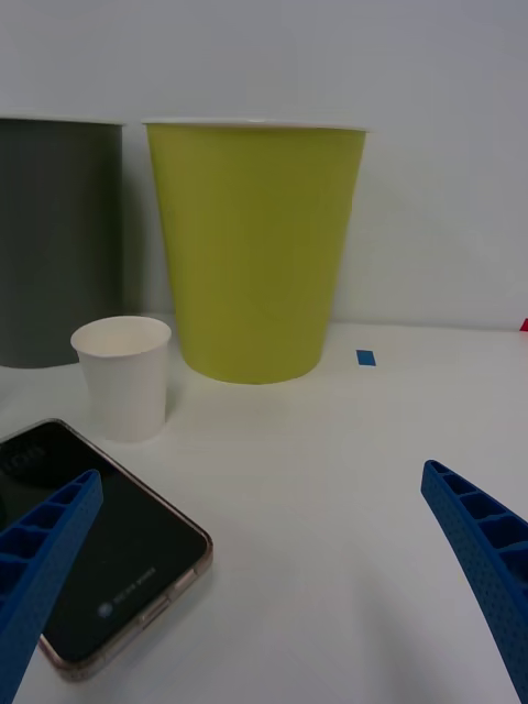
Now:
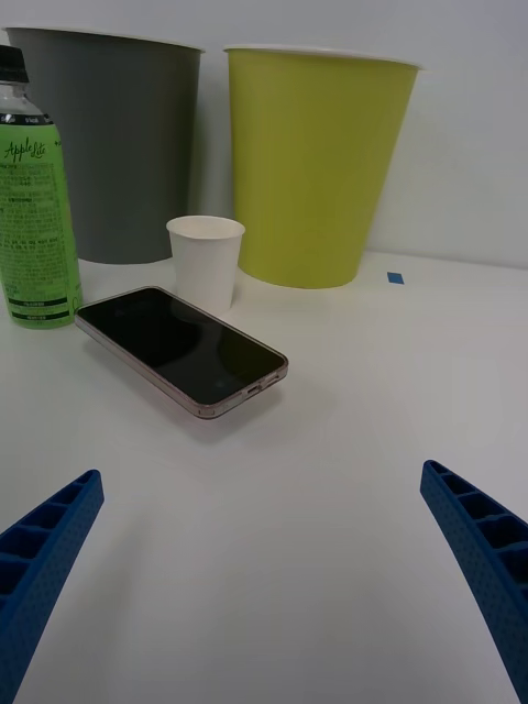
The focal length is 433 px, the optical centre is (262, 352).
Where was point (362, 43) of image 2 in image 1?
[305, 106]
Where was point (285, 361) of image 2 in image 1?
[208, 544]
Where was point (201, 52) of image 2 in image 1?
[122, 126]
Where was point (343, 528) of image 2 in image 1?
out of view
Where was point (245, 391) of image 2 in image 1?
[143, 616]
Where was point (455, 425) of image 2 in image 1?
[452, 603]
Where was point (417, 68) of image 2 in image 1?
[364, 132]
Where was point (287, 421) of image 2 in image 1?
[219, 626]
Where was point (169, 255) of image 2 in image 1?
hidden
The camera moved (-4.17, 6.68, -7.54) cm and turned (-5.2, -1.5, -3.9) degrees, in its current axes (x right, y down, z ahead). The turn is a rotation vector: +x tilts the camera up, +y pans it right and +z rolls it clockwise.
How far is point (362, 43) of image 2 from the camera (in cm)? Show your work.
Same point in image 1: (305, 106)
Lens distortion: too large to triangulate
Estimated depth ≈ 51.3 cm
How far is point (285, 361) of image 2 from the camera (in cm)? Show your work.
Same point in image 1: (208, 544)
Lens distortion: small
Without the rotation = (208, 544) rotated by (5.2, 1.5, 3.9) degrees = (210, 495)
Disparity in y = 495 − 361 = 134 px
Pixels from centre = 495 − 352 = 143 px
Depth = (focal length × move down − pixels from centre × move ahead) ÷ disparity = (433 × 6.68 − 143 × (-7.54)) ÷ 134 = (2892.44 − (-1078.22)) ÷ 134 = 3970.66 ÷ 134 = 29.6 cm
